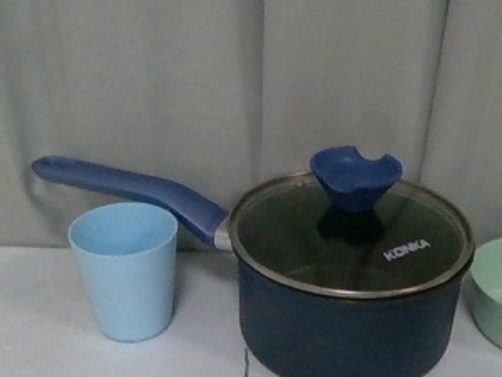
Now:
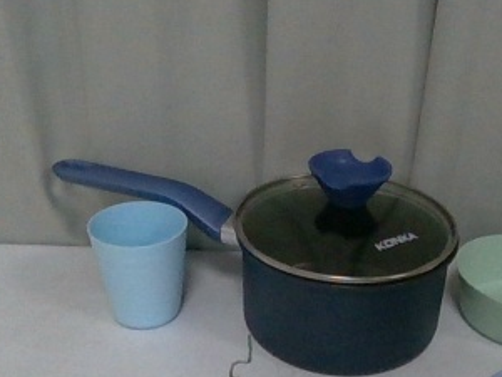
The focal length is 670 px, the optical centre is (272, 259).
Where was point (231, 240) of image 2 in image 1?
[226, 245]
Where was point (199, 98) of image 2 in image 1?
[190, 89]
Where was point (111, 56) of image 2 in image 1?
[92, 44]
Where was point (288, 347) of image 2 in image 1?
[288, 364]
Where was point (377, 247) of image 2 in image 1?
[386, 256]
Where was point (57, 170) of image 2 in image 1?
[37, 168]
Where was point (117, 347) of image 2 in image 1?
[102, 363]
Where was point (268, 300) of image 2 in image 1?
[266, 314]
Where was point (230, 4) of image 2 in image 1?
out of view
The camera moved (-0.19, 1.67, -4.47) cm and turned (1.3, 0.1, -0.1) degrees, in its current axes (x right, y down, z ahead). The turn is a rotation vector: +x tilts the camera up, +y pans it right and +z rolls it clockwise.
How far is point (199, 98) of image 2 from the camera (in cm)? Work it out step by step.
Match in image 1: (190, 89)
Lens distortion: small
Corrected for the turn = (190, 89) rotated by (-1.3, -0.1, 0.1) degrees = (190, 105)
Disparity in x = 190 - 199 = -9 px, too small to triangulate
Depth: about 55.1 cm
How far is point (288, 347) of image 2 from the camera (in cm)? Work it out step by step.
Match in image 1: (288, 364)
Lens distortion: small
Corrected for the turn = (288, 364) rotated by (-1.3, -0.1, 0.1) degrees = (287, 380)
Disparity in y = 380 - 347 = 33 px
Pixels from centre = 380 - 259 = 121 px
Depth = (focal length * move down - pixels from centre * move ahead) / disparity = (670 * 1.67 - 121 * (-4.47)) / 33 = (1118.9 - (-540.87)) / 33 = 1659.77 / 33 = 50.3 cm
